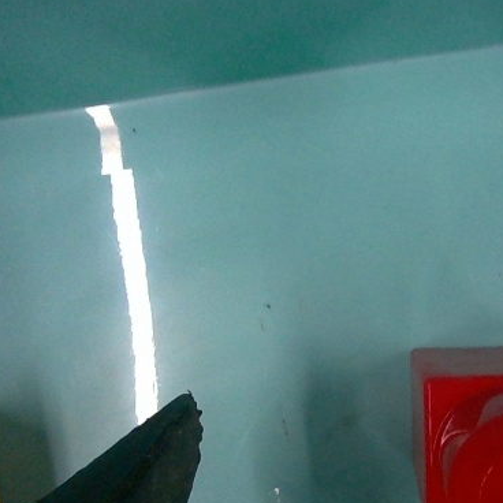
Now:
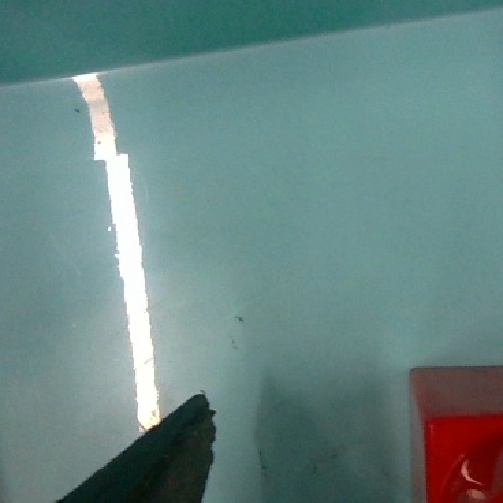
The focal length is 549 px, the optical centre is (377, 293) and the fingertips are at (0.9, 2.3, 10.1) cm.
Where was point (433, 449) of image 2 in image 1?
[430, 403]
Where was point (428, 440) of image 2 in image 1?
[425, 396]
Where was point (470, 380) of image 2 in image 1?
[461, 355]
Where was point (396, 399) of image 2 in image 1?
[401, 377]
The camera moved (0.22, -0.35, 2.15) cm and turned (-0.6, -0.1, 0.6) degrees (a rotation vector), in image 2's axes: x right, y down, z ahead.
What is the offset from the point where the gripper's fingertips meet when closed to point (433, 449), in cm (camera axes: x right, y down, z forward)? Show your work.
In image 1: (430, 403)
Lens distortion: small
With the camera's turn undone = (430, 403) rotated by (0.6, 0.1, -0.6) degrees = (432, 396)
Disparity in y = 396 - 449 = -53 px
Pixels from centre = 396 - 293 = 103 px
Depth = (focal length · move down - pixels from centre · move ahead) / disparity = (549 · (-0.35) - 103 · 2.15) / (-53) = (-192.15 - 221.45) / (-53) = -413.6 / (-53) = 7.8 cm
Right of the camera = (x - centre x) · depth / focal length = (433 - 377) · 7.8 / 549 = 0.8 cm
Down from the camera = (y - centre y) · depth / focal length = (449 - 293) · 7.8 / 549 = 2.2 cm
Offset = (right, down, depth) - fingertips = (0.8, 2.2, 7.8) - (0.9, 2.3, 10.1) = (-0.1, -0.1, -2.3) cm
Between the fingers? maybe
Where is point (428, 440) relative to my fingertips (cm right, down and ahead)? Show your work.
In image 1: (425, 396)
Lens distortion: small
With the camera's turn undone = (425, 396) rotated by (0.6, 0.1, -0.6) degrees = (427, 390)
Disparity in y = 390 - 440 = -50 px
Pixels from centre = 390 - 293 = 97 px
Depth = (focal length · move down - pixels from centre · move ahead) / disparity = (549 · (-0.35) - 97 · 2.15) / (-50) = (-192.15 - 208.55) / (-50) = -400.7 / (-50) = 8.0 cm
Right of the camera = (x - centre x) · depth / focal length = (428 - 377) · 8.0 / 549 = 0.7 cm
Down from the camera = (y - centre y) · depth / focal length = (440 - 293) · 8.0 / 549 = 2.1 cm
Offset = (right, down, depth) - fingertips = (0.7, 2.1, 8.0) - (0.9, 2.3, 10.1) = (-0.2, -0.2, -2.1) cm
Between the fingers? maybe
